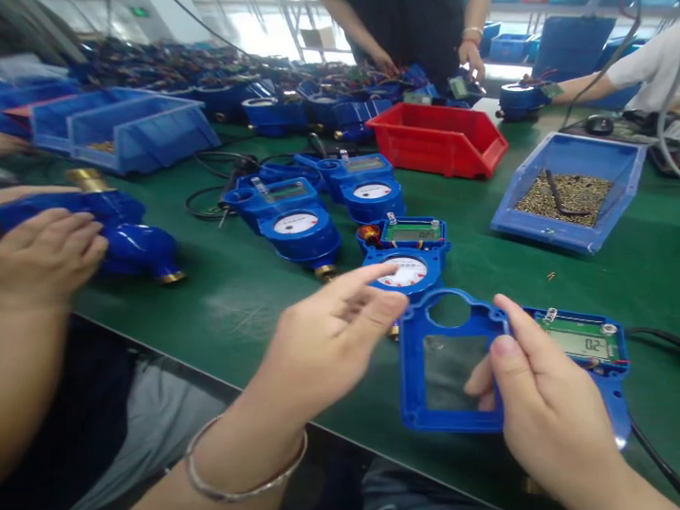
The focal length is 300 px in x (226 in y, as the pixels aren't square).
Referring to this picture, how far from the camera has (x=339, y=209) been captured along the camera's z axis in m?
0.525

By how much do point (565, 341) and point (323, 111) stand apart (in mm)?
860

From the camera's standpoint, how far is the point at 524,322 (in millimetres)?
156

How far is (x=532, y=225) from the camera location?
1.261 feet

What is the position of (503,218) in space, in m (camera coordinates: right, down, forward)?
(0.242, -0.074, 0.409)

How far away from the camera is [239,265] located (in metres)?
0.523

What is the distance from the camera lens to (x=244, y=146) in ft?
3.401

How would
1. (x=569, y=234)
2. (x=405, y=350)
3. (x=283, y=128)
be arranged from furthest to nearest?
(x=283, y=128)
(x=569, y=234)
(x=405, y=350)

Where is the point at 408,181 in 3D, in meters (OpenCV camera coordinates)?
(0.145, -0.209, 0.634)

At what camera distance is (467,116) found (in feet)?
1.945

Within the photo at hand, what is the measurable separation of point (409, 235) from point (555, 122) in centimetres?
89.9

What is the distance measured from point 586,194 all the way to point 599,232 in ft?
0.525

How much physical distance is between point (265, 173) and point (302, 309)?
0.519 metres

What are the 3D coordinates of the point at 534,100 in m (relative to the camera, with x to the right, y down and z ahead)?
(0.527, -0.576, 0.728)

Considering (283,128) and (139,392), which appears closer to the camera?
(139,392)

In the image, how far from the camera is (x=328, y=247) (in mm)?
437

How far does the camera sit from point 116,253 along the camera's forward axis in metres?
0.483

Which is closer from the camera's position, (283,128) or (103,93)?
(283,128)

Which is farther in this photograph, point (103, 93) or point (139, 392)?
point (103, 93)

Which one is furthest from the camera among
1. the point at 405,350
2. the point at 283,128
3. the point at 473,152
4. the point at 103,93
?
the point at 103,93

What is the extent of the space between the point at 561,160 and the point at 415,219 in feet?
1.251

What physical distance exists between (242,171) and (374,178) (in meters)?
0.341

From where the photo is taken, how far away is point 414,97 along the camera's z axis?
2.337 feet
